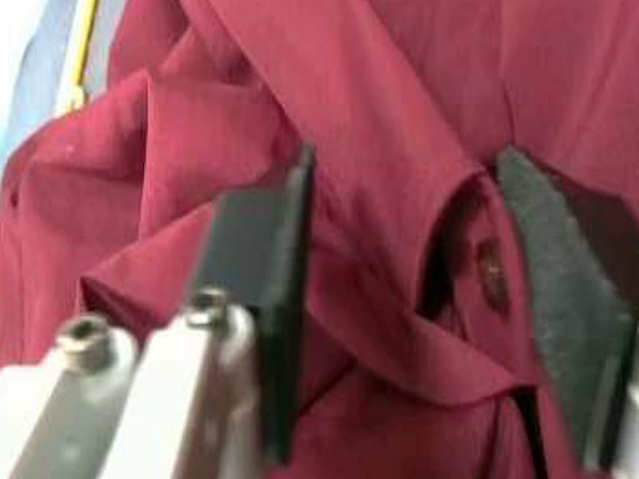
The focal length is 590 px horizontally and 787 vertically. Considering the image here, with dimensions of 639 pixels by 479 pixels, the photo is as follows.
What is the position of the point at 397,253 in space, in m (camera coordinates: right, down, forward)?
(0.023, 0.003, 0.175)

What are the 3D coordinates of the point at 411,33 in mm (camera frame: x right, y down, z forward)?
(35, -58, 217)

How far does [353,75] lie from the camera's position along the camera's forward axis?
0.614ft

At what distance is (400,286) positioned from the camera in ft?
0.576

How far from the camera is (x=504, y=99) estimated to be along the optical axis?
18.6cm

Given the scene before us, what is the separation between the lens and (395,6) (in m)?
0.224

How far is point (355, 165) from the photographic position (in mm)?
181

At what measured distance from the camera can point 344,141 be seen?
0.185 m

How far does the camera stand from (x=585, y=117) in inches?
6.99

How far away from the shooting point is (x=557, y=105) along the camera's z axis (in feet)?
0.607

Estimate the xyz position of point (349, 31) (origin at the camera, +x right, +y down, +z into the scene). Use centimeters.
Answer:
(1.0, -5.1, 19.2)

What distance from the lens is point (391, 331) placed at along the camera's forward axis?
170 millimetres

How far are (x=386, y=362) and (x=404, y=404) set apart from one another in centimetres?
1.1
